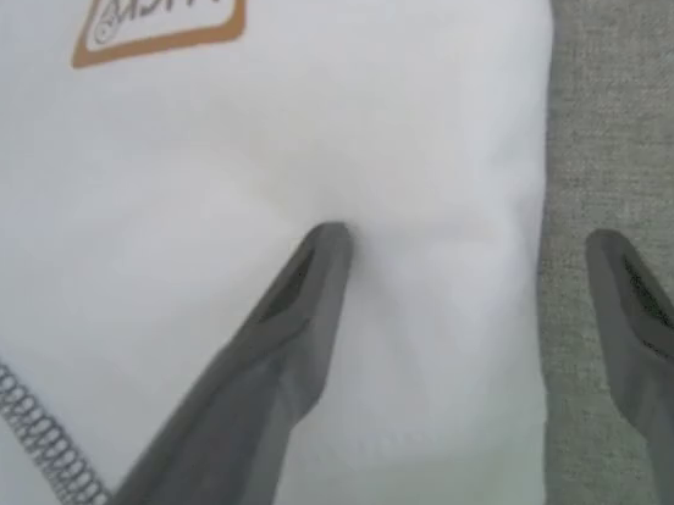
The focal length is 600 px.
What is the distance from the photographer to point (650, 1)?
0.12 meters

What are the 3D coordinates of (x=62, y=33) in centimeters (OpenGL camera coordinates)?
(-6.6, 5.4, -15.4)

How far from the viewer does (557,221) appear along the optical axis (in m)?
0.13

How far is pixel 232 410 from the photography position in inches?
3.07

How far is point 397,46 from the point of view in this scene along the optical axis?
107mm

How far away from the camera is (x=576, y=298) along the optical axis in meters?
0.12

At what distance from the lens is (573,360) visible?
128 millimetres

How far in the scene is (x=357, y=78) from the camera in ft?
0.36

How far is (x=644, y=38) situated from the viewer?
0.12 metres

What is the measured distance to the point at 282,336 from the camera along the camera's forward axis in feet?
0.29
